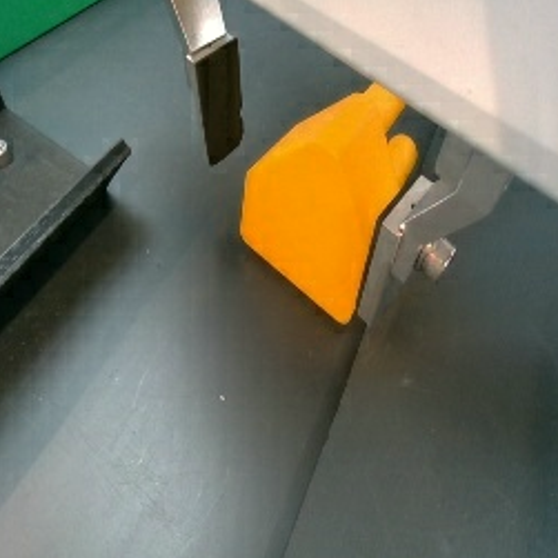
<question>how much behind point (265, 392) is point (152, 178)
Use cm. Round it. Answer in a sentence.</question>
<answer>Point (152, 178) is farther from the camera than point (265, 392) by 4 cm.</answer>
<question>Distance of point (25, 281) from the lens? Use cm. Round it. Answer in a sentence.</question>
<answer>Point (25, 281) lies at roughly 16 cm from the camera.</answer>
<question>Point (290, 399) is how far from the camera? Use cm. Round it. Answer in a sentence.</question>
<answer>From the lens, point (290, 399) is about 15 cm away.</answer>
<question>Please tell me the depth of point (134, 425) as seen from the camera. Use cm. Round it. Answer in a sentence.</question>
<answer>Point (134, 425) is at a depth of 14 cm.</answer>
